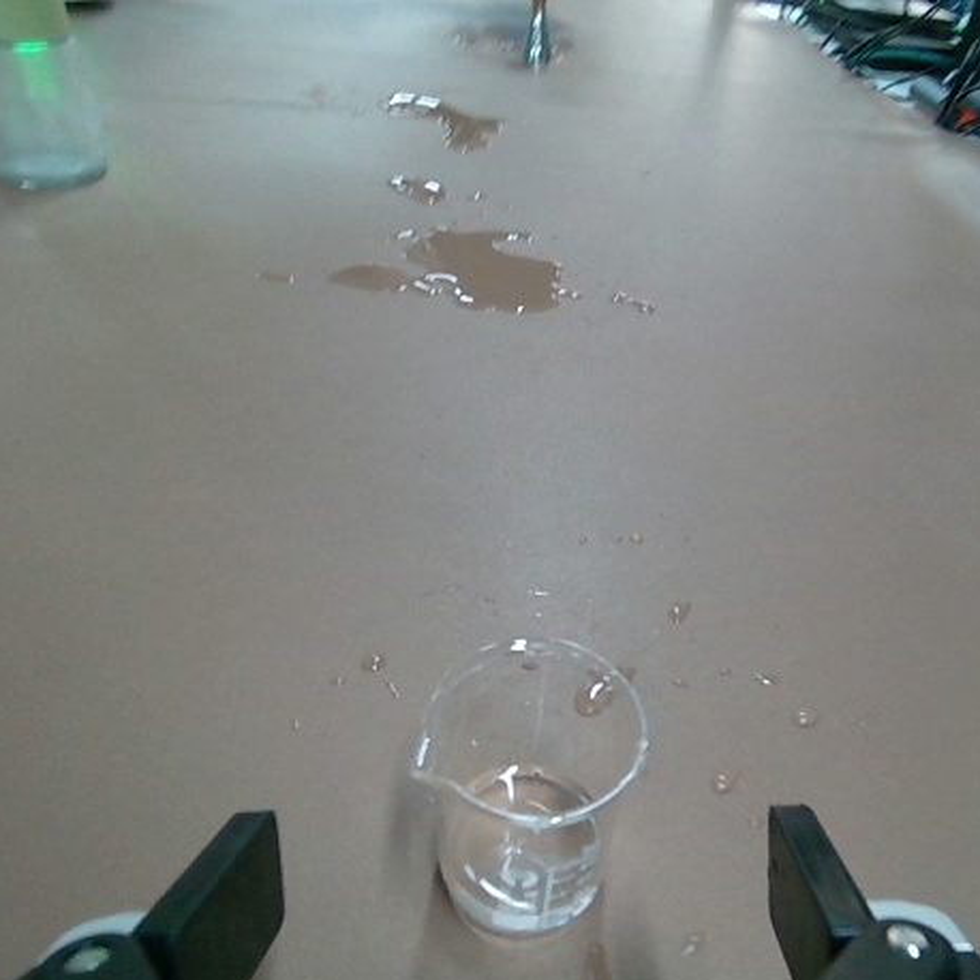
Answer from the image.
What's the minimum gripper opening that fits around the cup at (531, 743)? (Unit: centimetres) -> 6.0 cm
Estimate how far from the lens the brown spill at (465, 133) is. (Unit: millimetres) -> About 720 mm from the camera.
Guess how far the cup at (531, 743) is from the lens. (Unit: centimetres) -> Looks like 25.2 cm.
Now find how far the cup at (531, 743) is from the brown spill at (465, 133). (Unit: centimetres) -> About 62.5 cm.
